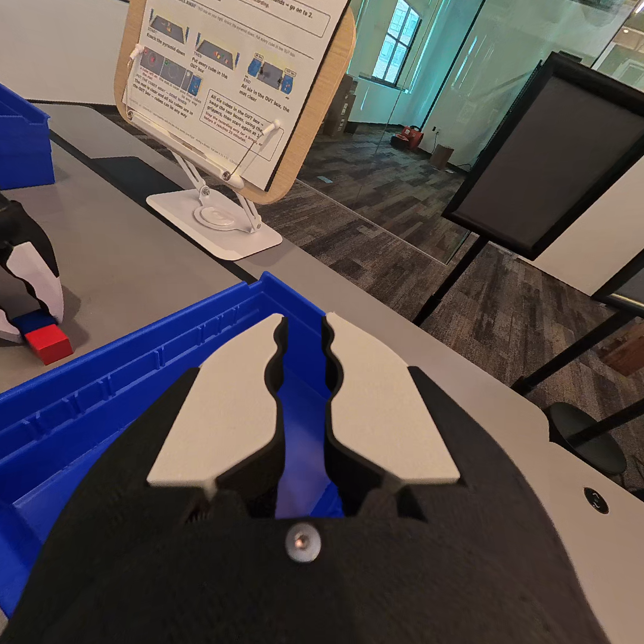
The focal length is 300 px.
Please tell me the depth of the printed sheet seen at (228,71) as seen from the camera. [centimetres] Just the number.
39.3

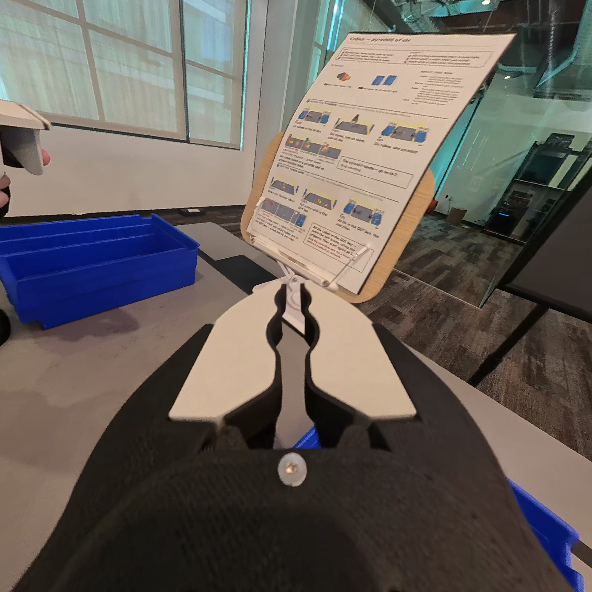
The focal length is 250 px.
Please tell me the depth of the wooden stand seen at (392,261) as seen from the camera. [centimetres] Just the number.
38.1

